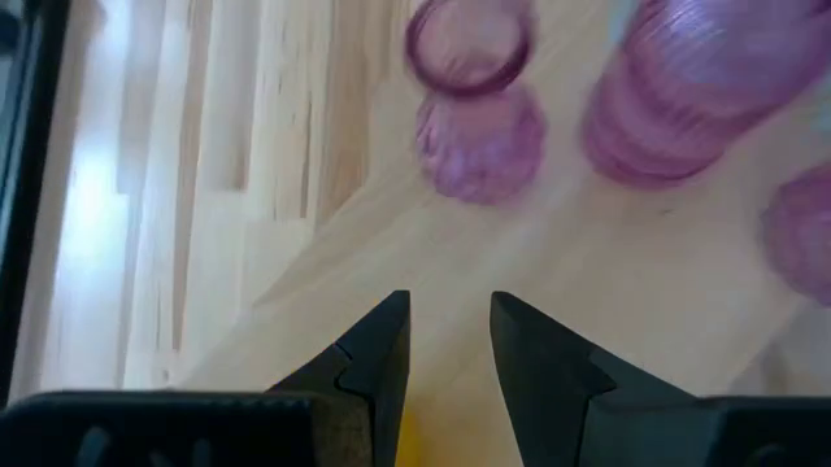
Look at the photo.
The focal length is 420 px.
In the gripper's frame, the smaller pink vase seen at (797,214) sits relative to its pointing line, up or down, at 0.5 cm up.
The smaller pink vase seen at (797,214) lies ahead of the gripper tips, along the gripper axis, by 7.0 cm.
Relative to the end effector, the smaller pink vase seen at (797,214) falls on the right.
